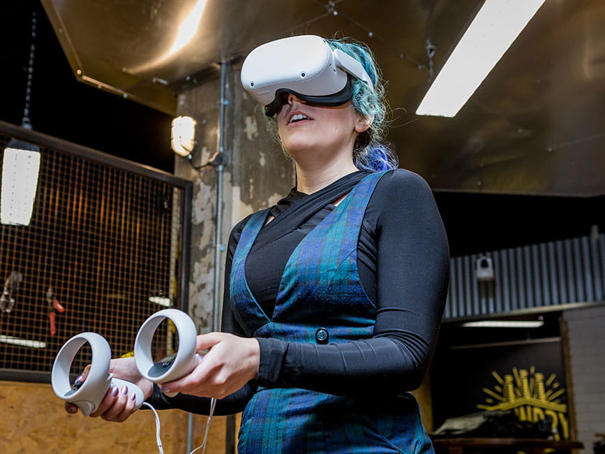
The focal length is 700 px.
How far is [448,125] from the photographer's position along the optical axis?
5082 mm

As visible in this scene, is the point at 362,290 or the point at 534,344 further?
the point at 534,344

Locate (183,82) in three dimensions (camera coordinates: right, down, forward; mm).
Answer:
(-773, -939, 4524)

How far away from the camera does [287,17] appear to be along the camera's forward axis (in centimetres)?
379

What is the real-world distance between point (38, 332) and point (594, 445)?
5929 millimetres

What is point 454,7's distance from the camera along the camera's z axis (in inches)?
149

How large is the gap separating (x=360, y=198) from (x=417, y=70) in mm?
3693

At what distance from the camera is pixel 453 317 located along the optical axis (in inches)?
381

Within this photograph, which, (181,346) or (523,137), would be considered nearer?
(181,346)

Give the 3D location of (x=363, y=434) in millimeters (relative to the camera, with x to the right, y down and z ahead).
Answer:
(73, 250, 839)

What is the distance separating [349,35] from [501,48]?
0.85 meters

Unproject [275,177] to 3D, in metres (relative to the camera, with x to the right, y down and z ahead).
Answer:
(-0.16, -0.30, 4.13)

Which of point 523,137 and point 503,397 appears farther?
point 503,397

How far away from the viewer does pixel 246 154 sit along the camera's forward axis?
13.5ft

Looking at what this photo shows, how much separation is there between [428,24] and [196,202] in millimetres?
1687

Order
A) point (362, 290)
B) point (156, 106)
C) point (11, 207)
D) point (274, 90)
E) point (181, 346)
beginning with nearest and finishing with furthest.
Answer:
point (181, 346) < point (362, 290) < point (274, 90) < point (11, 207) < point (156, 106)

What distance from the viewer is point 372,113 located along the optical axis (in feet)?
3.78

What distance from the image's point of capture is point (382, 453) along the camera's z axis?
0.83 metres

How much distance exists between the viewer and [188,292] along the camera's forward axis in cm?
394

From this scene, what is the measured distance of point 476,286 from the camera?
9.54m

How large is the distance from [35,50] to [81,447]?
3.64 meters

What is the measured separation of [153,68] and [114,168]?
951mm

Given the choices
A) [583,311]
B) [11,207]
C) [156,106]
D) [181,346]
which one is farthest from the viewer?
[583,311]
